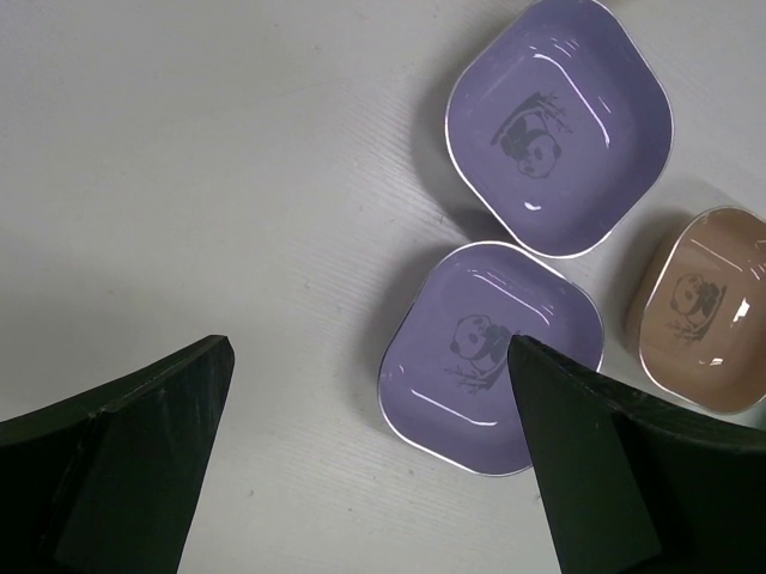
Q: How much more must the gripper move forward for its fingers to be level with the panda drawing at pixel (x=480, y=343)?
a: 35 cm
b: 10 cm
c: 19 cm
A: b
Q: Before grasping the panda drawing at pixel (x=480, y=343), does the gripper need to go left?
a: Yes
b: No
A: b
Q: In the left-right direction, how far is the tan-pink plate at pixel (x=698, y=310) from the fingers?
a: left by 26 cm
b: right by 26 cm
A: b
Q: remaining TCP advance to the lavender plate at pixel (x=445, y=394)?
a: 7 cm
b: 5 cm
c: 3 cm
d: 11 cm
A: a
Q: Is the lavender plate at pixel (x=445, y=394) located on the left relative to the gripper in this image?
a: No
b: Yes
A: a
